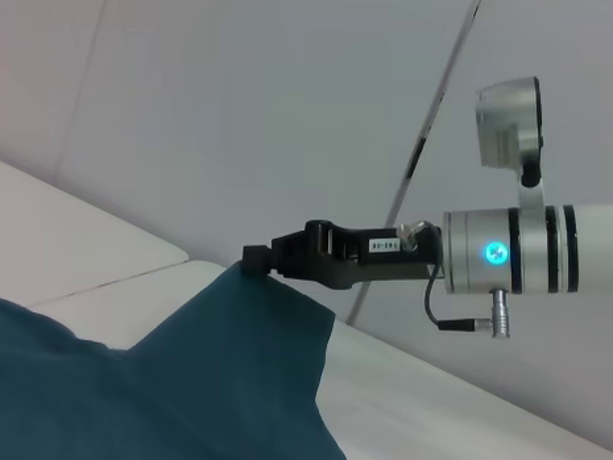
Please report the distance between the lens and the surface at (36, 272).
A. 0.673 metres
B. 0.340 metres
A. 0.673 metres
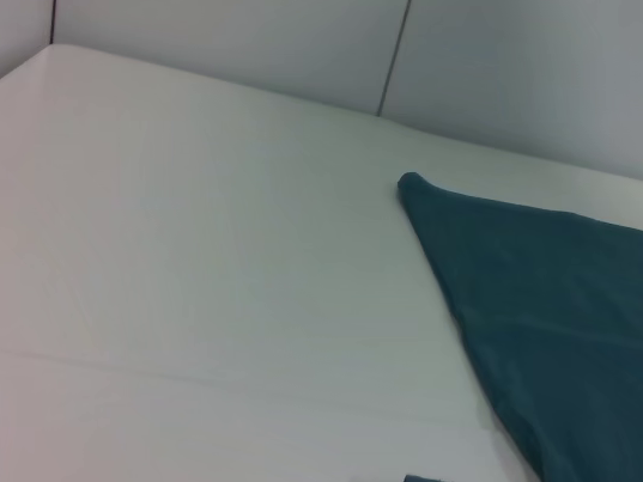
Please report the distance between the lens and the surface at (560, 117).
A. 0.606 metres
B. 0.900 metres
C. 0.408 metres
B. 0.900 metres
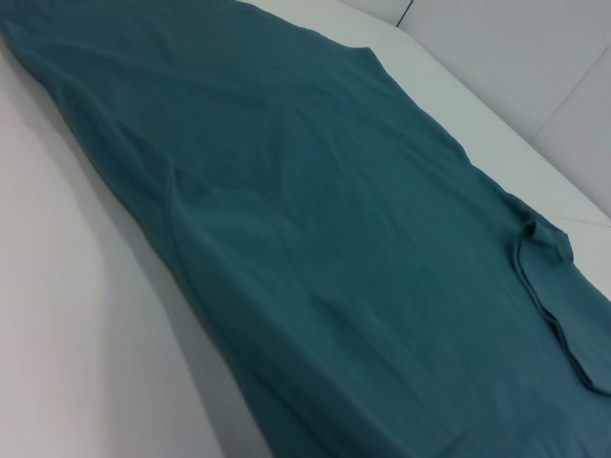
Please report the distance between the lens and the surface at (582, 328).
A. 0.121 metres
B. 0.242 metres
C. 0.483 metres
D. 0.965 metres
C. 0.483 metres
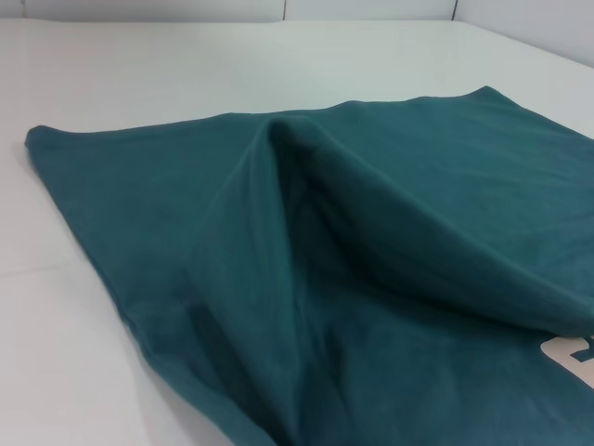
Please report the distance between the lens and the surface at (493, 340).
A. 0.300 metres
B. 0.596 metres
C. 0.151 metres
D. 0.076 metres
A. 0.300 metres
